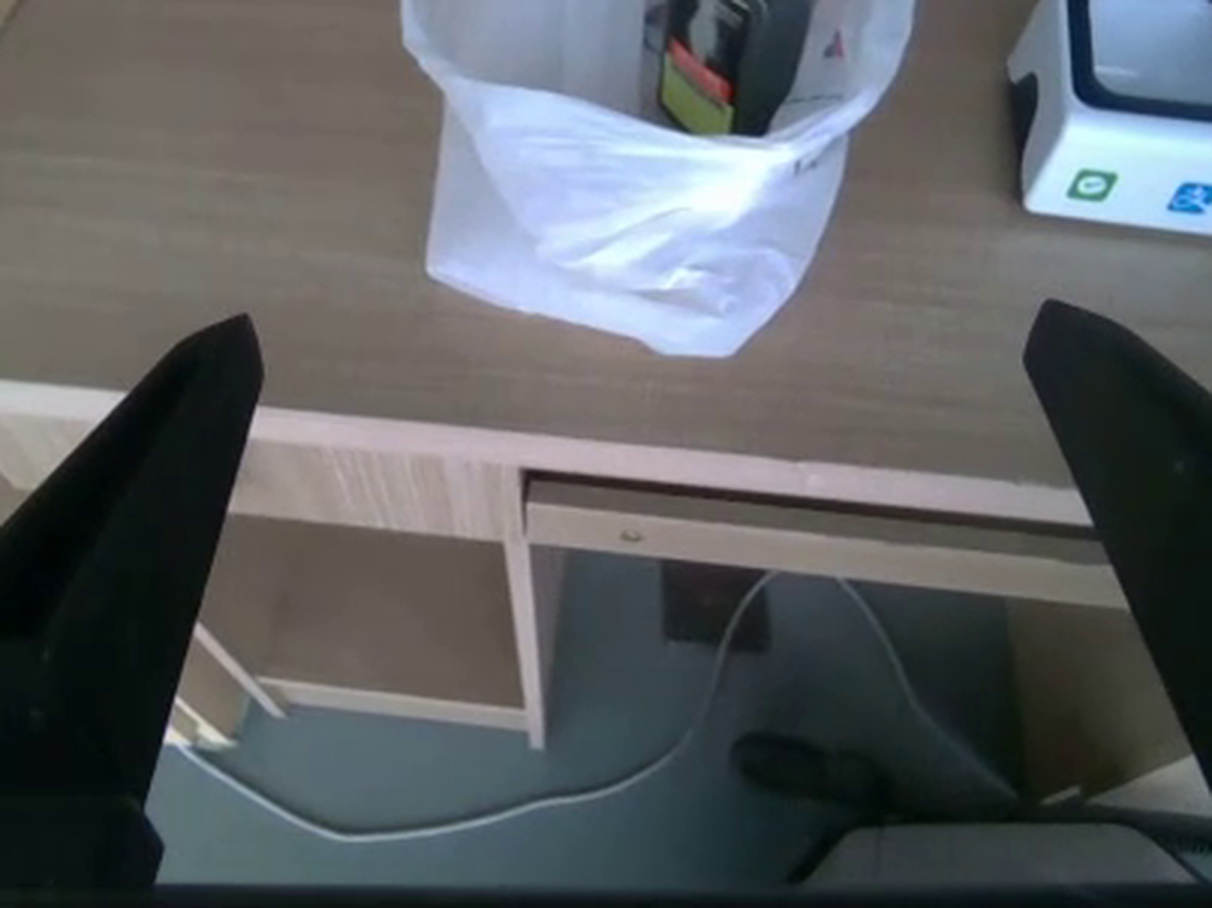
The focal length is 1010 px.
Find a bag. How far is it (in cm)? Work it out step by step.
Position in the image: (624, 227)
Opposite edges: (443, 91), (882, 91)
Apparent span = 882 - 443 = 439 px
True span: about 16.2 cm
Depth = focal length * true span / apparent span = 1010 * 16.2 / 439 = 37.3 cm
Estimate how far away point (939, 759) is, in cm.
96.0
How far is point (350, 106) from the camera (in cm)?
49.9
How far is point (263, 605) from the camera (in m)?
0.909
